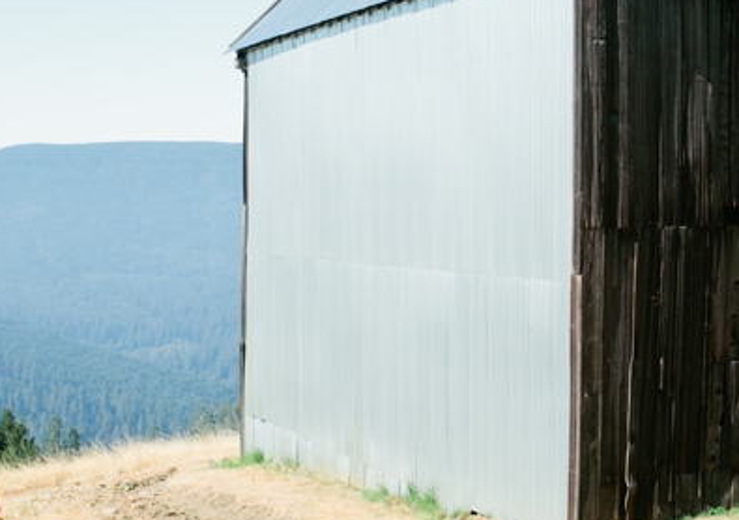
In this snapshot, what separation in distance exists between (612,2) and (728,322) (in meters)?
3.98

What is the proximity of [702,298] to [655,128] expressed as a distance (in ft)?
6.77

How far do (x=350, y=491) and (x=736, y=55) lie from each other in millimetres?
8652

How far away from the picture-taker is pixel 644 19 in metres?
15.2

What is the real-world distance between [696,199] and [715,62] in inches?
64.2

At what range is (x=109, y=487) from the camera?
76.8ft

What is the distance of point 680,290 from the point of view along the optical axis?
15447 millimetres

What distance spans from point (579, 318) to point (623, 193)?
5.06 feet

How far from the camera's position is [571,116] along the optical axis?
49.0 ft

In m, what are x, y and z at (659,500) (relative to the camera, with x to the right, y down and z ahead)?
(3.31, 2.75, 15.33)

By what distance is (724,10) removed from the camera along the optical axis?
15.7 meters

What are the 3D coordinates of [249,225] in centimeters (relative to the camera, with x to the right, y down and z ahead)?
(-217, -63, 2461)

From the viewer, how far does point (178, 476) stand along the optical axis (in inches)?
939

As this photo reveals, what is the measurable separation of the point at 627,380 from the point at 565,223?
1918 mm

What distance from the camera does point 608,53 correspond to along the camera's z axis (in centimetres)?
1506

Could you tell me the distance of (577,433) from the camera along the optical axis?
48.8 ft

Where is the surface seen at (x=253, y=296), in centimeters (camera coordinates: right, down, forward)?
(-210, 66, 2469)

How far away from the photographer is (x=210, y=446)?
92.8ft
